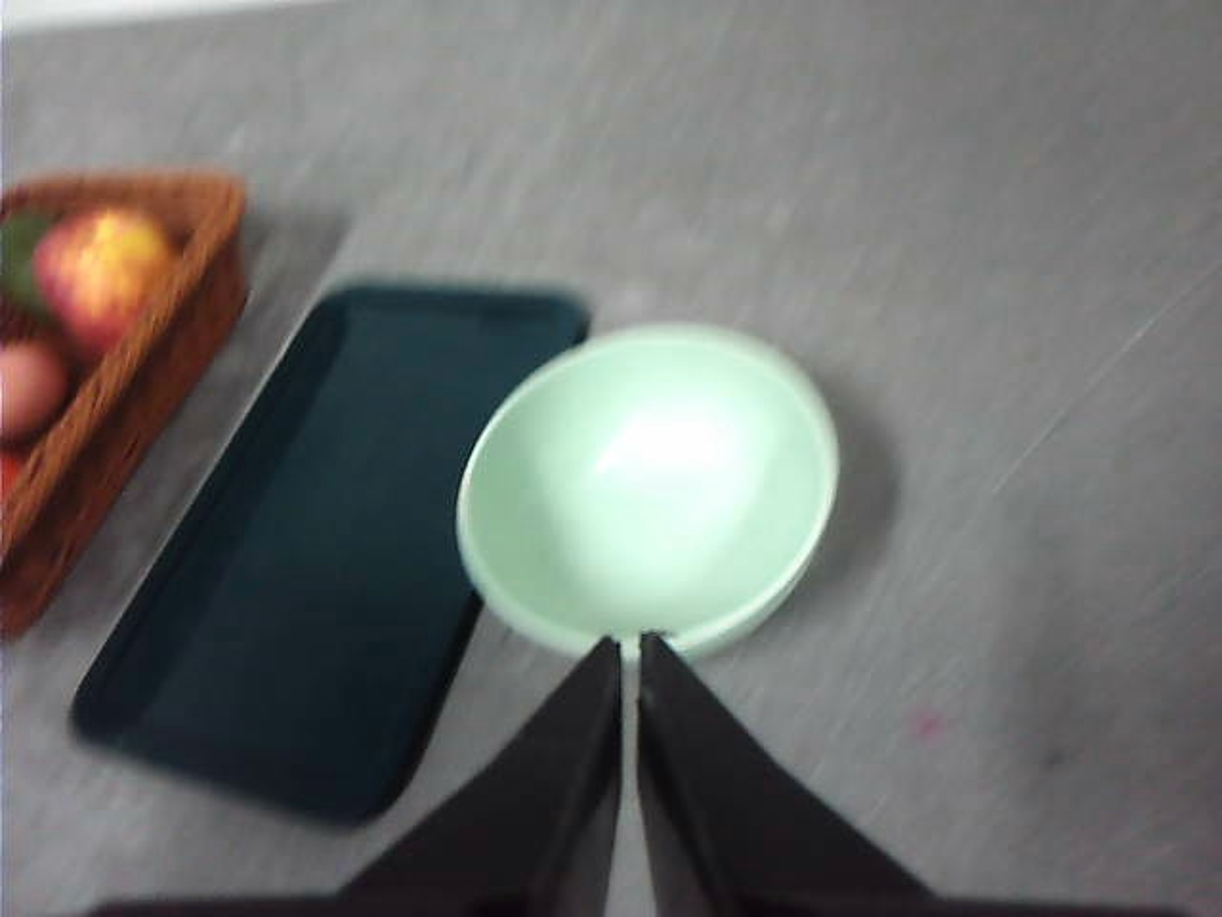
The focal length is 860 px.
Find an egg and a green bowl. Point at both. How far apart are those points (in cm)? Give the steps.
Egg: pixel (31, 367), depth: about 46.9 cm
Green bowl: pixel (652, 478), depth: about 37.9 cm
Gap in the image plane: about 33.8 cm
Depth gap = 46.9 - 37.9 = 9.0 cm
Straight-line distance = sqrt(gap in the image plane^2 + depth gap^2) = sqrt(33.8^2 + 9.0^2) = 35.0 cm
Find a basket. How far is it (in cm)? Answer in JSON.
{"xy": [65, 488], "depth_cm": 40.3}
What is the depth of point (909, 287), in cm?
39.8
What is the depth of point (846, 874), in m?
0.069
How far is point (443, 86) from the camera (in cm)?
59.4
